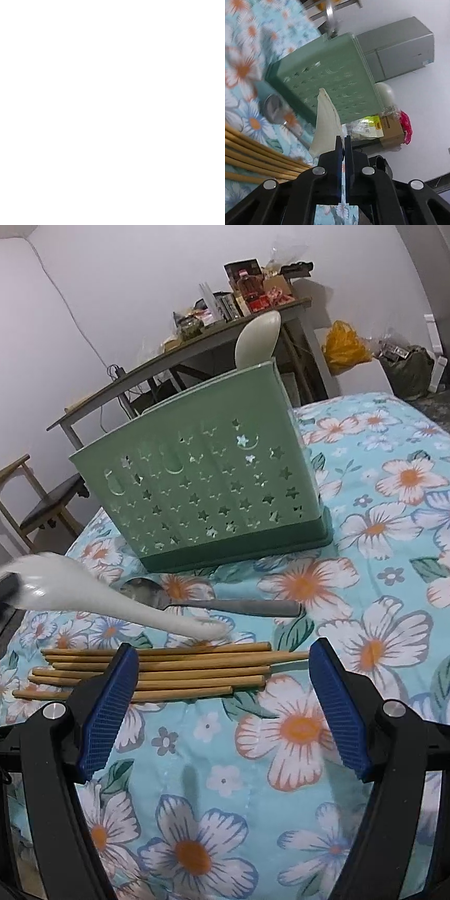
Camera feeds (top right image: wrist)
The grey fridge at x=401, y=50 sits 190.7 centimeters from the camera.
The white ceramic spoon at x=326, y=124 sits 14.5 centimeters from the camera.
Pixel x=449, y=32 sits 220.6 centimeters from the camera.
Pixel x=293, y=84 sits 22.6 centimeters from the camera.
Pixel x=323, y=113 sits 14.7 centimeters from the camera.
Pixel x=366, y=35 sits 218.7 centimeters from the camera.
